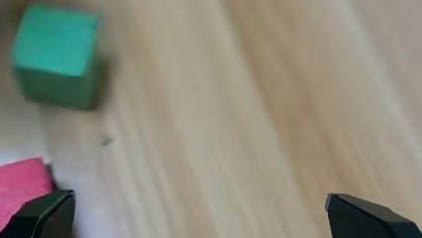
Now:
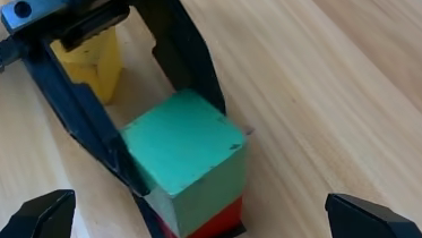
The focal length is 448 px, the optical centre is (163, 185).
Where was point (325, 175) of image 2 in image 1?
[174, 196]
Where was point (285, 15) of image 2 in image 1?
[186, 0]
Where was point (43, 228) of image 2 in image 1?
on the gripper
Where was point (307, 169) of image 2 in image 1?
[158, 187]
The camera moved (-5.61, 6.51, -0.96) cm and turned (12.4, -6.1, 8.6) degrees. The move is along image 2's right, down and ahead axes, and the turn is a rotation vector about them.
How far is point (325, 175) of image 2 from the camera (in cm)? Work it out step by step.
In image 1: (174, 196)
Lens distortion: small
With the camera's turn undone = (174, 196) rotated by (-12.4, 6.1, -8.6) degrees = (232, 290)
Shift in y = 290 - 175 = 115 px
Pixels from centre = 290 - 185 = 105 px
Depth = (focal length * move down - pixels from centre * move ahead) / shift = (448 * 6.51 - 105 * (-0.96)) / 115 = (2916.48 - (-100.8)) / 115 = 3017.28 / 115 = 26.2 cm
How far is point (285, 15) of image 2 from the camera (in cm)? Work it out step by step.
In image 1: (186, 0)
Lens distortion: small
With the camera's turn undone = (186, 0) rotated by (-12.4, 6.1, -8.6) degrees = (212, 100)
Shift in y = 100 - 15 = 85 px
Pixels from centre = 100 - 185 = -85 px
Depth = (focal length * move down - pixels from centre * move ahead) / shift = (448 * 6.51 - (-85) * (-0.96)) / 85 = (2916.48 - 81.6) / 85 = 2834.88 / 85 = 33.4 cm
